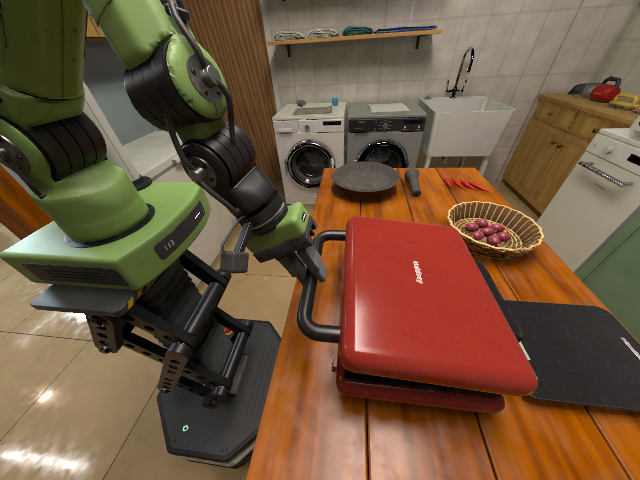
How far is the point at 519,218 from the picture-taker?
607 mm

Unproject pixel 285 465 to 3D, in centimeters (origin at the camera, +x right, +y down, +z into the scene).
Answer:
(-4.5, 29.4, 30.0)

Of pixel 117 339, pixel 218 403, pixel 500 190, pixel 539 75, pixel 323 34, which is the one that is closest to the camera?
pixel 117 339

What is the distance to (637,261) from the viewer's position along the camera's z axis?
43.73 inches

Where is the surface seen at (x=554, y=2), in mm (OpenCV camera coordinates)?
(1727, -1749, 1695)

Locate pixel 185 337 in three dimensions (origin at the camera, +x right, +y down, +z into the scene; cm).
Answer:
(-32.2, 23.4, 55.1)

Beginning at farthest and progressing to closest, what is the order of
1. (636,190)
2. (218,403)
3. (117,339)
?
1. (636,190)
2. (218,403)
3. (117,339)

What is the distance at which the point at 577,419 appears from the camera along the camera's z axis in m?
0.319

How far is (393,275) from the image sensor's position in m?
0.354

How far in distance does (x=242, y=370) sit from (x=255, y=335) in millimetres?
168

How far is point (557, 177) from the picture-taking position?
1.847 m

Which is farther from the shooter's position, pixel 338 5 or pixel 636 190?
pixel 338 5

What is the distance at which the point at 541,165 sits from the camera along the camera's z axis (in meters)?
1.998

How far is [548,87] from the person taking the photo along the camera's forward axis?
79.19 inches

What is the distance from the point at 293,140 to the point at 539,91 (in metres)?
2.219

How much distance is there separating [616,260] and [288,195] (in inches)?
89.86

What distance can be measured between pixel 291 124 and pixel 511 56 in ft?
6.271

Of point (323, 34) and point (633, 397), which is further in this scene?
point (323, 34)

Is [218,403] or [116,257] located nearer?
[116,257]

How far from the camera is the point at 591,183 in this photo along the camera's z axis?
1.337m

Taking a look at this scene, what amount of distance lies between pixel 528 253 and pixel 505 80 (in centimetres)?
232.4

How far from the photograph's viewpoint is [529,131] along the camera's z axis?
2157mm

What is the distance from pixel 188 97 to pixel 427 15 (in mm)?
2495
